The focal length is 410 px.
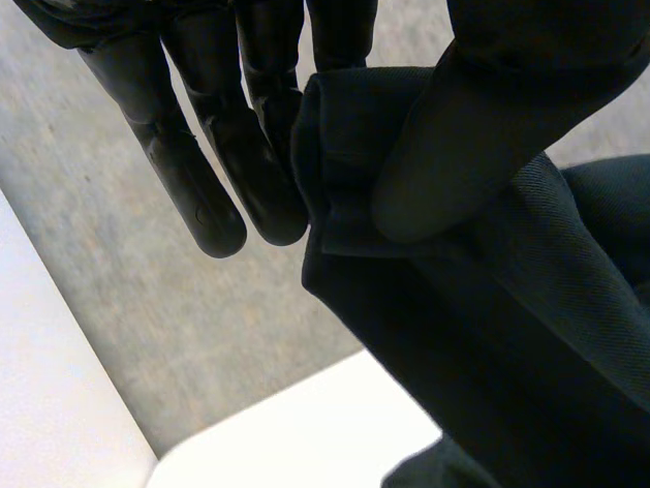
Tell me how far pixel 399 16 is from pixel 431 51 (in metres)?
0.08

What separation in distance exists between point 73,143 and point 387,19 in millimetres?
552

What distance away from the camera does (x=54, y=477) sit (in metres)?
0.50

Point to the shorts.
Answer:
(440,333)

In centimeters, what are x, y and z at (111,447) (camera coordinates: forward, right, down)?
(60.5, -32.3, 30.7)

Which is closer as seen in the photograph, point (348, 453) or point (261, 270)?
point (348, 453)

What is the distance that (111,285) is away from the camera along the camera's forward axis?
0.67 metres

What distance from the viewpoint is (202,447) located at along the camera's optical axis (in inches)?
25.38

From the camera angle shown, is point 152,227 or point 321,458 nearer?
point 321,458

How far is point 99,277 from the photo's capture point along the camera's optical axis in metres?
0.67

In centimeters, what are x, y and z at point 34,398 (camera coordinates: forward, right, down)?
(54.3, -39.2, 20.9)

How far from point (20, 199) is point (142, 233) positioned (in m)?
0.20

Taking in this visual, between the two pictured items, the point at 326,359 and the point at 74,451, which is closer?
the point at 74,451

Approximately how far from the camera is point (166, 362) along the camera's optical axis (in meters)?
0.69

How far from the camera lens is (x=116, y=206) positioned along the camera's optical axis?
26.04 inches

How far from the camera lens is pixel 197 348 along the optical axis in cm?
69.4

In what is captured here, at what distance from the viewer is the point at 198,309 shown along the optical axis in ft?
2.26

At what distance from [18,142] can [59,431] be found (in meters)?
0.45
